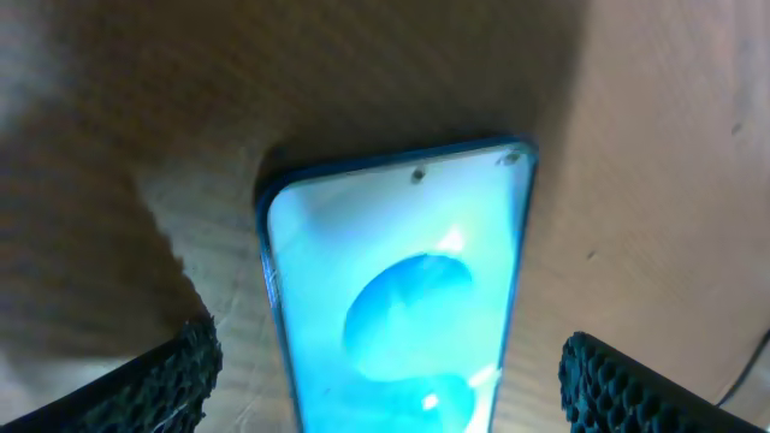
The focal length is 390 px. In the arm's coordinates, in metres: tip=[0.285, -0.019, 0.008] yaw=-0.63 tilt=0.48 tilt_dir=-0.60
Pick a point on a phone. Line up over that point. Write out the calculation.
Phone: pixel (397, 300)
Where the gripper would land: (361, 322)
Gap right in the picture ≈ 0.011 m
Gap up in the picture ≈ 0.004 m
Picture right, in the arm's axes = (cos(yaw), sin(yaw)) = (cos(-0.63), sin(-0.63)) = (0.808, -0.589)
Picture up, in the arm's axes = (-sin(yaw), cos(yaw)) = (0.589, 0.808)
Move = gap right · picture right + gap up · picture up = 0.011 · (0.808, -0.589) + 0.004 · (0.589, 0.808) = (0.011, -0.003) m
Target = tip + move = (0.285, -0.019) + (0.011, -0.003) = (0.296, -0.022) m
Length of the move = √(0.011² + (-0.003)²) = 0.011 m
Lined up before moving (within 0.02 m)? 0.011 < 0.02, so yes
